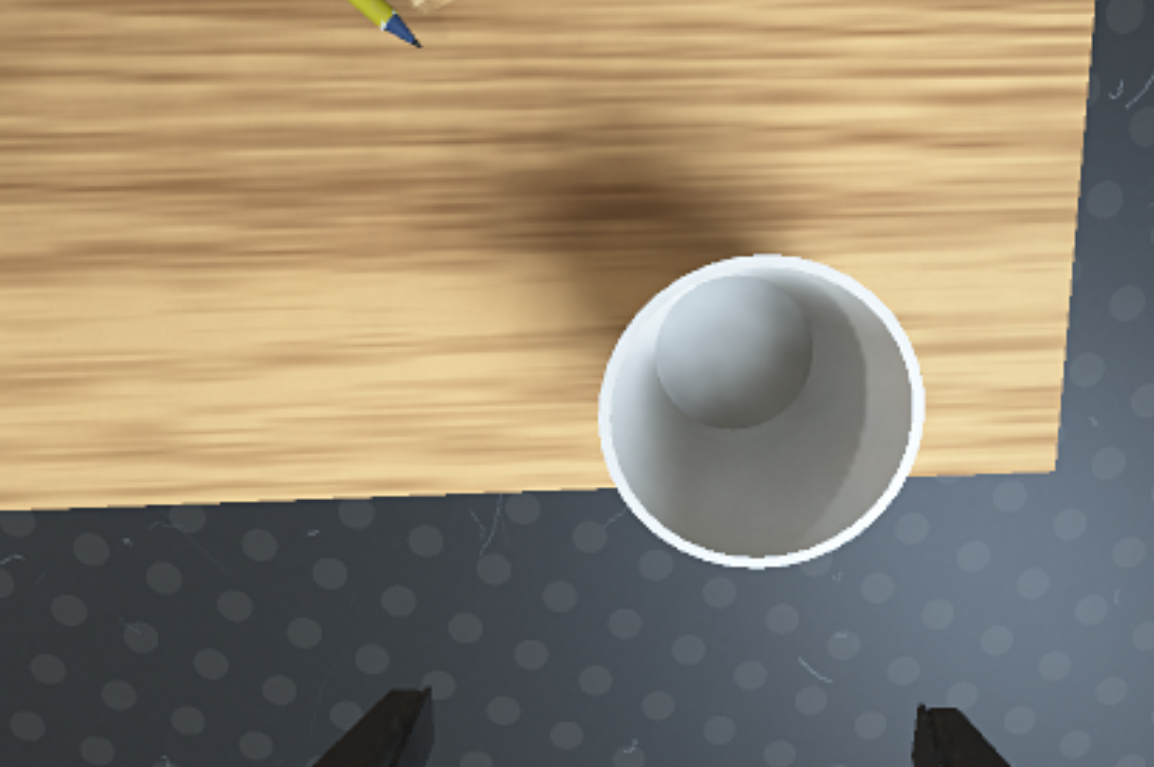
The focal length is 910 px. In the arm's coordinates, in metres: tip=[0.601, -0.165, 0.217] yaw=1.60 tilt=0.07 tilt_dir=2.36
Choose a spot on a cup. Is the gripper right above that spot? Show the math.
Cup: at (760, 410)
Where the gripper would land: (657, 420)
Error right in the picture ≈ 0.036 m
Error up in the picture ≈ -0.003 m
Picture right, in the arm's axes = (cos(yaw), sin(yaw)) = (cos(1.60), sin(1.60)) = (-0.029, 1.000)
Picture up, in the arm's axes = (-sin(yaw), cos(yaw)) = (-1.000, -0.029)
Move = error right × picture right + error up × picture up = 0.036 × (-0.029, 1.000) + (-0.003) × (-1.000, -0.029) = (0.002, 0.036) m
New position = tip + move = (0.601, -0.165) + (0.002, 0.036) = (0.603, -0.129) m
Length of the move = √(0.002² + 0.036²) = 0.036 m
Lined up (within 0.02 m)? 0.036 ≥ 0.02, so no
